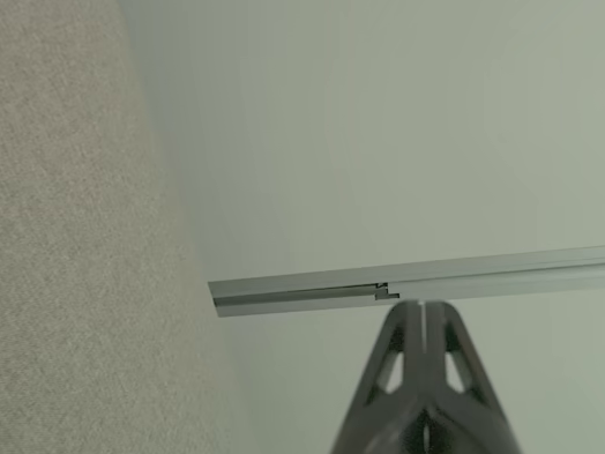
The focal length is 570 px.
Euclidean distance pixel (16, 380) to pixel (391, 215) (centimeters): 49.7
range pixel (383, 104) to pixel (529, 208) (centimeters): 20.6
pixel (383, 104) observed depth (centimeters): 61.0
